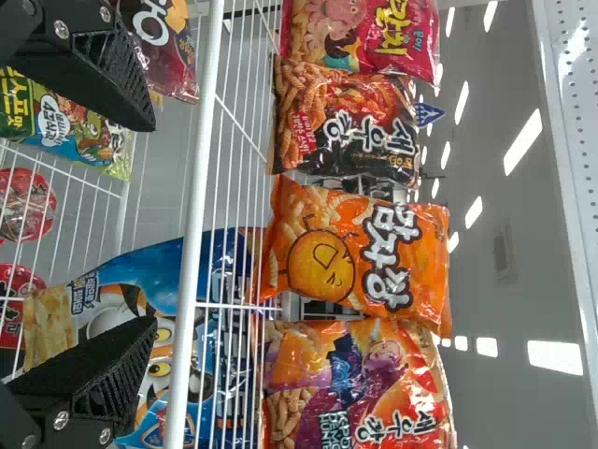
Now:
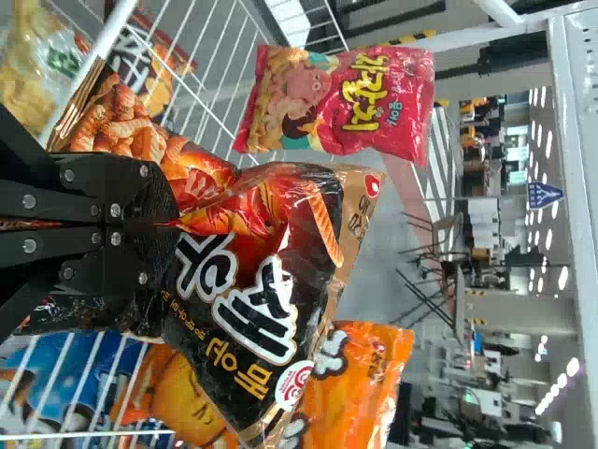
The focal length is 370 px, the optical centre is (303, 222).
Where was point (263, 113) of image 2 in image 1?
[303, 32]
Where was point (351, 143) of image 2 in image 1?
[383, 65]
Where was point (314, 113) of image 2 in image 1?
[353, 35]
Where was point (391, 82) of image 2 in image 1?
[412, 12]
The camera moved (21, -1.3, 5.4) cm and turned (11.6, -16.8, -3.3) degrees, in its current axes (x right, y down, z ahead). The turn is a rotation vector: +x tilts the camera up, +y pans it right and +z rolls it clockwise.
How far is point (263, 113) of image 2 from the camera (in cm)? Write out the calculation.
In image 1: (303, 32)
Lens distortion: small
Corrected for the turn = (303, 32) rotated by (-11.6, 16.8, 3.3) degrees = (419, 116)
Parallax in x = 419 - 263 = 156 px
Pixels from centre = 419 - 303 = 116 px
Depth = (focal length * move right - pixels from centre * move ahead) / parallax = (370 * 21 - 116 * 5.4) / 156 = (7770 - 626.4) / 156 = 7143.6 / 156 = 45.8 cm
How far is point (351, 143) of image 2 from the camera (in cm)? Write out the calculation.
In image 1: (383, 65)
Lens distortion: small
Corrected for the turn = (383, 65) rotated by (-11.6, 16.8, 3.3) degrees = (506, 143)
Parallax in x = 506 - 351 = 155 px
Pixels from centre = 506 - 303 = 203 px
Depth = (focal length * move right - pixels from centre * move ahead) / parallax = (370 * 21 - 203 * 5.4) / 155 = (7770 - 1096.2) / 155 = 6673.8 / 155 = 43.1 cm
